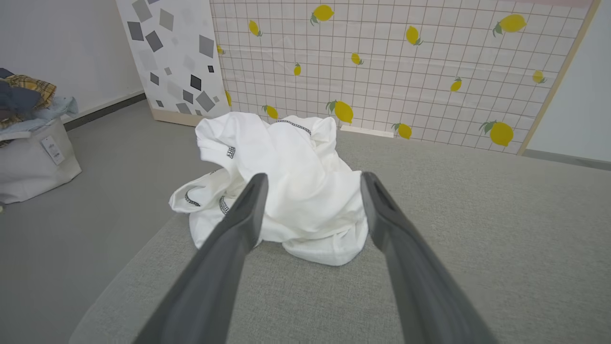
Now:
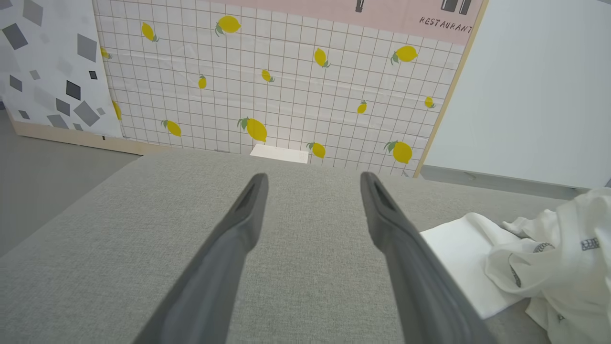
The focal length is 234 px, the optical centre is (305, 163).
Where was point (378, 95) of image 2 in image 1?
[476, 71]
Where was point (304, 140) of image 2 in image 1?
[390, 121]
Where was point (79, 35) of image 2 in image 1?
[200, 36]
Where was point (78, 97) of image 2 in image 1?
[199, 88]
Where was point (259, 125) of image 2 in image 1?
[346, 107]
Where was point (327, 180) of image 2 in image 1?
[426, 152]
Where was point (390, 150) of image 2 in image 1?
[487, 131]
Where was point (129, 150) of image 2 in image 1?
hidden
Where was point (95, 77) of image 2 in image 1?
[212, 71]
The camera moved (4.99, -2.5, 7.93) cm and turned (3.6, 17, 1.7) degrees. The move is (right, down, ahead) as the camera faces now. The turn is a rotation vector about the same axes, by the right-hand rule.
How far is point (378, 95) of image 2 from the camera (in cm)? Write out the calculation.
In image 1: (476, 71)
Lens distortion: small
Corrected for the turn = (476, 71) rotated by (-3.6, -17, -1.7) degrees = (382, 96)
Parallax in x = 382 - 378 = 4 px, too small to triangulate
Depth by eye ≈ 84.2 cm
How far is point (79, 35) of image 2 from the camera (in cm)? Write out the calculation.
In image 1: (200, 36)
Lens distortion: too large to triangulate
Depth by eye ≈ 78.1 cm
